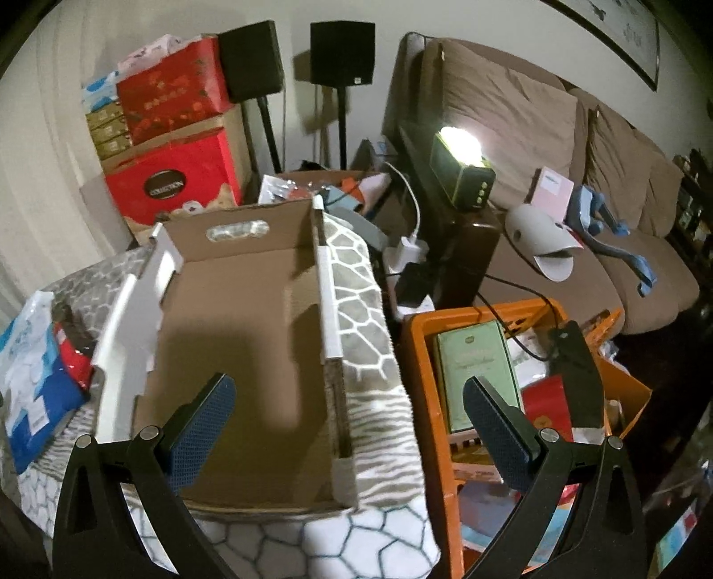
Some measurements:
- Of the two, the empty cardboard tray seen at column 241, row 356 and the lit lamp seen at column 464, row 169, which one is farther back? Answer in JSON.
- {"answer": "lit lamp"}
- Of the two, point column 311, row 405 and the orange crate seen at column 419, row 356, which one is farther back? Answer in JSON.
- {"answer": "orange crate seen at column 419, row 356"}
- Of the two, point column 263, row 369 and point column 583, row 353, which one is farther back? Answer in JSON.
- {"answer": "point column 583, row 353"}
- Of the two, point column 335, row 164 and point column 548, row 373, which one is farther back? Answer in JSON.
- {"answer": "point column 335, row 164"}
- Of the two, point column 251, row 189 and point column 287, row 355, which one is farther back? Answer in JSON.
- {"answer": "point column 251, row 189"}
